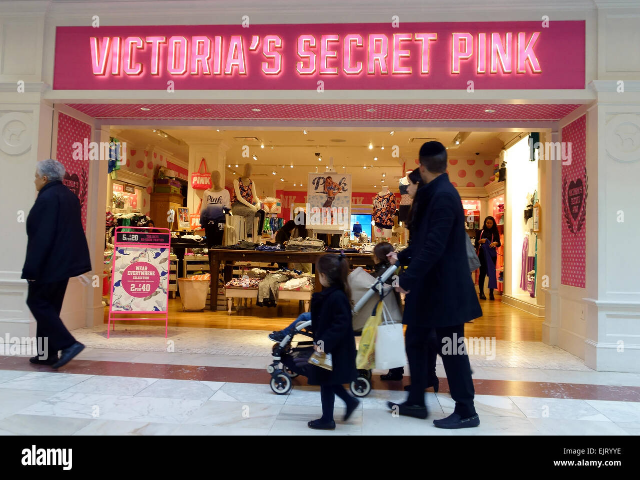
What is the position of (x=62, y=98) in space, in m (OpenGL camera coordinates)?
(-2.69, 1.48, -4.86)

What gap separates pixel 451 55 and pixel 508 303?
247 inches

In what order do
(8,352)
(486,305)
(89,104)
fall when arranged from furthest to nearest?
1. (486,305)
2. (89,104)
3. (8,352)

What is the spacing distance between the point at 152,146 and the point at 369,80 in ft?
31.7

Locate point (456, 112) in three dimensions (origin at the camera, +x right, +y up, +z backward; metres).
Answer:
(1.48, 1.38, -5.02)

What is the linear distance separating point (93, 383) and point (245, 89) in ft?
10.1

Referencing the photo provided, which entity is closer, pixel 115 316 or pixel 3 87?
pixel 3 87

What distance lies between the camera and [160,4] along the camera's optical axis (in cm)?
484

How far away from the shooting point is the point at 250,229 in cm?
912

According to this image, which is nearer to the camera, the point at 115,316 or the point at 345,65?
the point at 345,65

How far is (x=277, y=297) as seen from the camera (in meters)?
6.88

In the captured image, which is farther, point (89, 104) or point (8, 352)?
point (89, 104)

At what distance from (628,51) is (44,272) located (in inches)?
215

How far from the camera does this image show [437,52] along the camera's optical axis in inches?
182

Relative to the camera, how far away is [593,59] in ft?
14.4

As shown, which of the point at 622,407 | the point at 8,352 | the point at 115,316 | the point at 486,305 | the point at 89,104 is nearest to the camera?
the point at 622,407

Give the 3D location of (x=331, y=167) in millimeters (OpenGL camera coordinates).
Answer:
(226, 1372, -8742)

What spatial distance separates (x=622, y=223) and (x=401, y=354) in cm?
267

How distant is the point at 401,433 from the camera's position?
257cm

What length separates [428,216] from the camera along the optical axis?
106 inches

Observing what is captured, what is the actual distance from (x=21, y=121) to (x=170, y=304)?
3958mm

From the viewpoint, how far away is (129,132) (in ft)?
36.3

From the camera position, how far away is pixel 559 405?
125 inches
